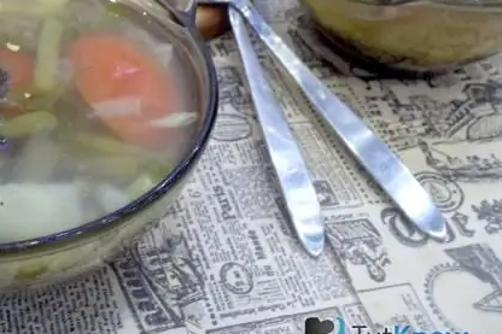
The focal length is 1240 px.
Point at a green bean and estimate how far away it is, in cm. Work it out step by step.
Pixel: (48, 56)
Edge pixels: (44, 91), (52, 18)
Apparent span = sqrt((52 - 44)**2 + (91 - 18)**2) = 73 px
True span ~ 2.5 cm
Distance = focal length * true span / apparent span = 1240 * 2.5 / 73 = 42.5 cm
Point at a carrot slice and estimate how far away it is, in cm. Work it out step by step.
Pixel: (124, 81)
Edge pixels: (80, 37), (170, 136)
Apparent span = sqrt((170 - 80)**2 + (136 - 37)**2) = 134 px
True span ~ 4.6 cm
Distance = focal length * true span / apparent span = 1240 * 4.6 / 134 = 42.6 cm
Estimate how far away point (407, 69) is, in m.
0.497
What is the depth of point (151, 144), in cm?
39.9
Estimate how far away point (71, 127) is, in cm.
40.4
